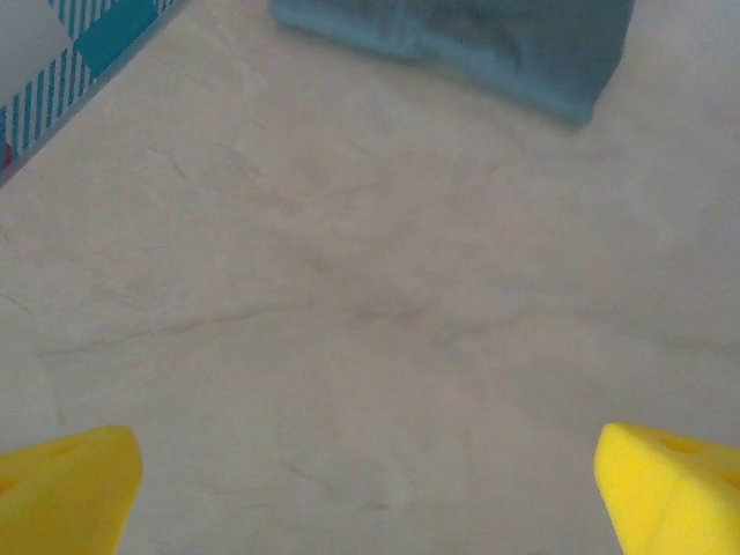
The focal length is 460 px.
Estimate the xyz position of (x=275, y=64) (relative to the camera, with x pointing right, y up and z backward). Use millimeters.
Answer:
(-61, 149, -313)

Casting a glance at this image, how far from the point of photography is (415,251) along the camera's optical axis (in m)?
0.25

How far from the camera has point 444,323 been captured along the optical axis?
0.24m

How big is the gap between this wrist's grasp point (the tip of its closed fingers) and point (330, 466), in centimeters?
12.6

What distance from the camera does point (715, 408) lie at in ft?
0.72

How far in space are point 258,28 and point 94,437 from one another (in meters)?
0.32

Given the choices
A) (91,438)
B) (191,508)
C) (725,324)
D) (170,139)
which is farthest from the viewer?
(170,139)

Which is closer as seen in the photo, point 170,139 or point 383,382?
point 383,382

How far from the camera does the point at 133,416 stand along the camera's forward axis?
214 millimetres

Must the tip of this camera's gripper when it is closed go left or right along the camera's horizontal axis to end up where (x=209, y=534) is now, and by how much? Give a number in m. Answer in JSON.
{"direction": "left", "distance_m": 0.067}

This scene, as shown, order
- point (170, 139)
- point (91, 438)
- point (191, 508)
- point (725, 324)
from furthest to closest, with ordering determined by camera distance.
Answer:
point (170, 139) → point (725, 324) → point (191, 508) → point (91, 438)

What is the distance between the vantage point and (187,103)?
0.30 meters

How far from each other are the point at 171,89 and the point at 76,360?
0.606ft

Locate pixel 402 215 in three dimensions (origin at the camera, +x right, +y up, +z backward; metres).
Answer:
(0.023, 0.037, -0.263)

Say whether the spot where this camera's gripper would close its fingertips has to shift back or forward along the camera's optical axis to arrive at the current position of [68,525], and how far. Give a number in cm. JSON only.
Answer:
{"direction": "back", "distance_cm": 2.0}

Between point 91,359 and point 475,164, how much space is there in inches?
9.43

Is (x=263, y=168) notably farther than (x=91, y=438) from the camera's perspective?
Yes

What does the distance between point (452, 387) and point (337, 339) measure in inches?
2.45

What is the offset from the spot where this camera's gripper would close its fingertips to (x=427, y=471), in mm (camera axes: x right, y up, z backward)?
(28, -53, -114)

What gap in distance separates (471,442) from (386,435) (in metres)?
0.04

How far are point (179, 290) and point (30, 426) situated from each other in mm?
91

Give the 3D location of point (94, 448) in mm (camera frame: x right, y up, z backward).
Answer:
(-48, -30, -80)

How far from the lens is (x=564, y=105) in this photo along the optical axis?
0.28 metres

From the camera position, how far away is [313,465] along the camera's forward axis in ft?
0.68

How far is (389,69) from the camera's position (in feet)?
1.02

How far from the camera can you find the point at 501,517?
199mm

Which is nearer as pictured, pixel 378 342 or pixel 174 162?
pixel 378 342
